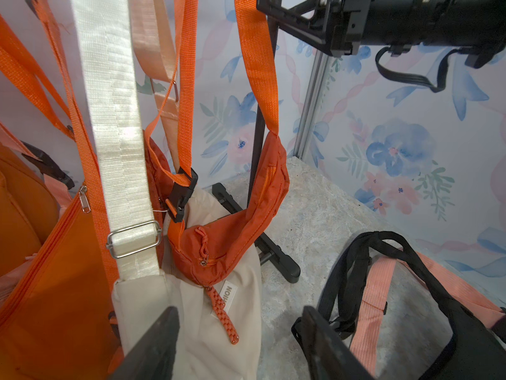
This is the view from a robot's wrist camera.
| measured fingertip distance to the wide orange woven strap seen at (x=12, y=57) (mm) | 277 |
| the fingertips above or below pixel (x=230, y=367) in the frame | above |
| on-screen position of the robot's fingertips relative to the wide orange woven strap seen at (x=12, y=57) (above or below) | below |
